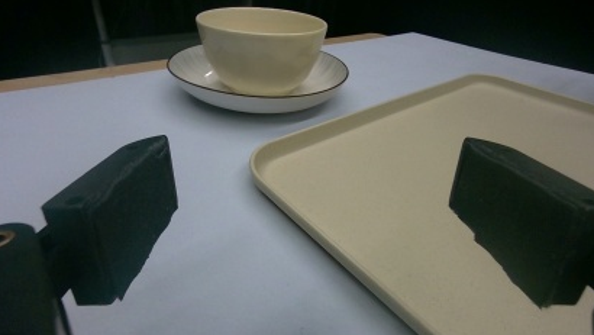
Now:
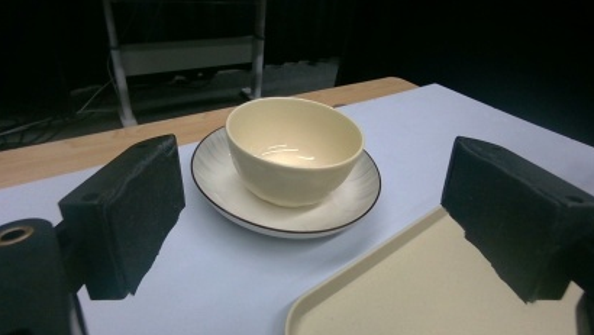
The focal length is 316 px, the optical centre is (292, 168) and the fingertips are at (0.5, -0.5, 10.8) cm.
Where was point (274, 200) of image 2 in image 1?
[248, 90]
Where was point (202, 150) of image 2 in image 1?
[179, 58]
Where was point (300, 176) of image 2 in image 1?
[266, 45]
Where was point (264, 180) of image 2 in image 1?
[233, 62]
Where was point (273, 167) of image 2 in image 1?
[239, 37]
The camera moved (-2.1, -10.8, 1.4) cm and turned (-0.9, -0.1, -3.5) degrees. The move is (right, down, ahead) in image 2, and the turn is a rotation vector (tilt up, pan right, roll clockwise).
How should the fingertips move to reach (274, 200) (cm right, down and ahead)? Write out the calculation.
Same point in image 1: (248, 90)
Lens distortion: small
Without the rotation = (248, 90) rotated by (0.9, 0.1, 3.5) degrees = (253, 82)
Shift in y = 82 - 200 = -118 px
Pixels from centre = 82 - 168 = -86 px
Depth = (focal length * move down - pixels from centre * move ahead) / shift = (316 * (-10.8) - (-86) * 1.4) / (-118) = (-3412.8 - (-120.4)) / (-118) = -3292.4 / (-118) = 27.9 cm
Right of the camera = (x - centre x) * depth / focal length = (274 - 292) * 27.9 / 316 = -1.6 cm
Down from the camera = (y - centre y) * depth / focal length = (200 - 168) * 27.9 / 316 = 2.8 cm
From the fingertips = (right, down, depth) - fingertips = (-1.6, 2.8, 27.9) - (0.5, -0.5, 10.8) = (-2.1, 3.3, 17.1) cm
Would closing now pinch that exact spot? no
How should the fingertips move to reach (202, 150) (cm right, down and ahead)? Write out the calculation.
Same point in image 1: (179, 58)
Lens distortion: small
Without the rotation = (179, 58) rotated by (0.9, 0.1, 3.5) degrees = (186, 46)
Shift in y = 46 - 150 = -104 px
Pixels from centre = 46 - 168 = -122 px
Depth = (focal length * move down - pixels from centre * move ahead) / shift = (316 * (-10.8) - (-122) * 1.4) / (-104) = (-3412.8 - (-170.8)) / (-104) = -3242 / (-104) = 31.2 cm
Right of the camera = (x - centre x) * depth / focal length = (202 - 292) * 31.2 / 316 = -8.9 cm
Down from the camera = (y - centre y) * depth / focal length = (150 - 168) * 31.2 / 316 = -1.8 cm
From the fingertips = (right, down, depth) - fingertips = (-8.9, -1.8, 31.2) - (0.5, -0.5, 10.8) = (-9.4, -1.3, 20.4) cm
Would closing now pinch that exact spot? no
